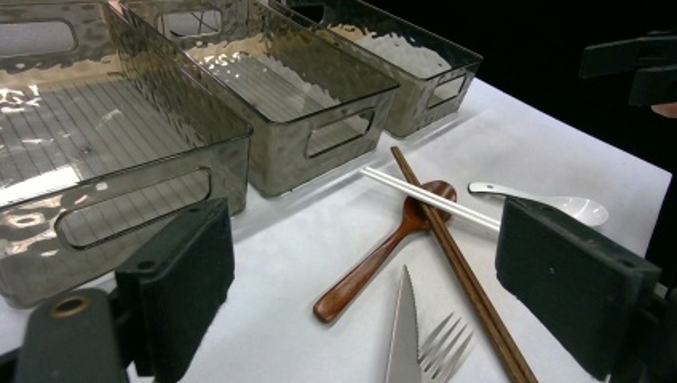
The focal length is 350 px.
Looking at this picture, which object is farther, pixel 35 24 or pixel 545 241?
pixel 35 24

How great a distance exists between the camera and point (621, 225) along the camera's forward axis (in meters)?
0.368

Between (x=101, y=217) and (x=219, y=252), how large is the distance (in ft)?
0.689

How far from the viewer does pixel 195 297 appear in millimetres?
74

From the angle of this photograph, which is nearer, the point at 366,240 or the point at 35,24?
the point at 366,240

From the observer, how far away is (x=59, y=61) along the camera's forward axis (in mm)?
344

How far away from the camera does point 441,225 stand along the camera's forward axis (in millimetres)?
289

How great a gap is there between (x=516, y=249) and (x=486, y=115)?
0.457 m

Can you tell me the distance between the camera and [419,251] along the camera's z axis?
11.26 inches

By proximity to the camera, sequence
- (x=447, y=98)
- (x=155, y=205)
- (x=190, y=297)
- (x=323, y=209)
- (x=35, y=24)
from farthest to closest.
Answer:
(x=447, y=98), (x=35, y=24), (x=323, y=209), (x=155, y=205), (x=190, y=297)

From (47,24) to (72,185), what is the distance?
263mm

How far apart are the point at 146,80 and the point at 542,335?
0.419 m

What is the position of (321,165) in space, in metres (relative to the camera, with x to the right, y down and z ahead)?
(-0.015, -0.024, 0.315)

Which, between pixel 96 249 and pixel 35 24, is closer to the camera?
pixel 96 249

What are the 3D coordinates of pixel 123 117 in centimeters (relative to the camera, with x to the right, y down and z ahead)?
(-20.6, -7.2, 33.1)

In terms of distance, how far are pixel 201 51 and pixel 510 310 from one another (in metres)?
0.446

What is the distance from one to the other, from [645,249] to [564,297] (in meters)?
0.379

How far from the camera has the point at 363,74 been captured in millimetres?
357

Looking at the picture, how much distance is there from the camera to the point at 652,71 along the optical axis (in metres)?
0.225

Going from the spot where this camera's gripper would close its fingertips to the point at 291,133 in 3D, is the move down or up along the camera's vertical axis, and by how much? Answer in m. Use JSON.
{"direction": "up", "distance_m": 0.051}

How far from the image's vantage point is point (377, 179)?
0.317m

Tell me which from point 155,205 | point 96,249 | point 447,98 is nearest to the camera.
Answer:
point 96,249

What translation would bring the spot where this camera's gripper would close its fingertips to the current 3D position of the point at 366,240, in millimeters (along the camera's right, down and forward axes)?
(14, 32, 170)

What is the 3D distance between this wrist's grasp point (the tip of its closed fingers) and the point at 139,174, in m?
0.138

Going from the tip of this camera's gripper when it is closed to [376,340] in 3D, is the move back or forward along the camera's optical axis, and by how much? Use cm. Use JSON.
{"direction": "forward", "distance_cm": 10.9}

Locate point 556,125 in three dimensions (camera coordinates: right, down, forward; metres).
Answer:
(0.330, -0.101, 0.519)

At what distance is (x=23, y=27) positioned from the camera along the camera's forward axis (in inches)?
12.36
